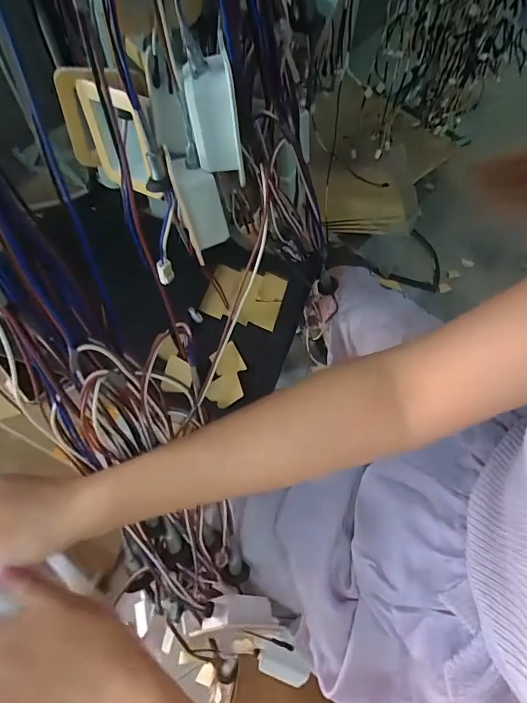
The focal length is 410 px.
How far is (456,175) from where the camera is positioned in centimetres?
152.7

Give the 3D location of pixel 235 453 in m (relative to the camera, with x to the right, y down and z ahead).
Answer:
(-0.020, 0.073, 0.291)

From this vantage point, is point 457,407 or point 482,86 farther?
point 482,86

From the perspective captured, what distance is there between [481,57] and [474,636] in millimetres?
1598

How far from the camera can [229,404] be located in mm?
417

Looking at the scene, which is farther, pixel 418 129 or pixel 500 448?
pixel 418 129

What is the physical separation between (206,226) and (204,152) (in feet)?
0.172

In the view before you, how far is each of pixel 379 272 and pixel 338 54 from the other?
58.6 centimetres

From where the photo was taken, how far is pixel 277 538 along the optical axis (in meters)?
0.415

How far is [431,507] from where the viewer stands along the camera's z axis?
14.15 inches

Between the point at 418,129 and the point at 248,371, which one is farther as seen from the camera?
the point at 418,129

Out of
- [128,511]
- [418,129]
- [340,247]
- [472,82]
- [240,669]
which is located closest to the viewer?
[128,511]

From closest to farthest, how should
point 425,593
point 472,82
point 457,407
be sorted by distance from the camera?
point 457,407 → point 425,593 → point 472,82

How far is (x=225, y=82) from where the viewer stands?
249 millimetres

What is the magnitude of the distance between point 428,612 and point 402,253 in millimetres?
1123

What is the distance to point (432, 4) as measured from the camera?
1.247 meters

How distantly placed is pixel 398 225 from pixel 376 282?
692mm

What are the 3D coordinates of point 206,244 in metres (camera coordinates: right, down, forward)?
(-0.045, -0.085, 0.323)

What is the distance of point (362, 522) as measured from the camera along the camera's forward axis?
14.74 inches

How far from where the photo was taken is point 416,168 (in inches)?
56.14

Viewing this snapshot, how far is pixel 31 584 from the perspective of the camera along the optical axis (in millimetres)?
304

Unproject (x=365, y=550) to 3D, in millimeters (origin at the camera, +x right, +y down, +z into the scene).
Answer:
(91, 177, 365)

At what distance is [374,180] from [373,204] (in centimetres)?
12.9
